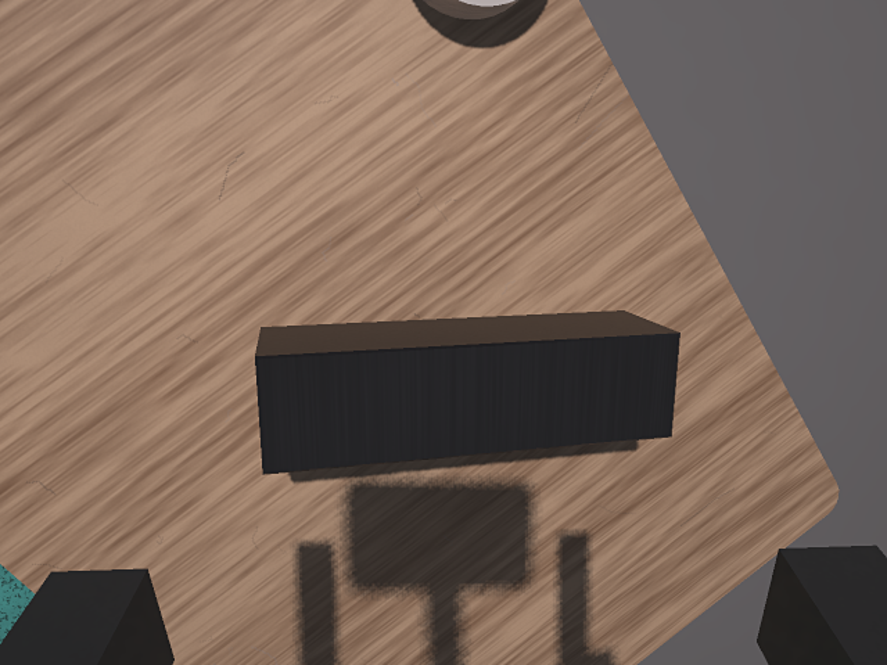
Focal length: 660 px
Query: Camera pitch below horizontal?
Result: 72 degrees.
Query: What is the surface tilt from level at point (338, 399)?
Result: 0 degrees.
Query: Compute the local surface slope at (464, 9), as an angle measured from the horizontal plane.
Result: 89 degrees.
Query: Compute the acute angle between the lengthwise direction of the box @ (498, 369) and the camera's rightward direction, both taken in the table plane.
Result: 0 degrees.
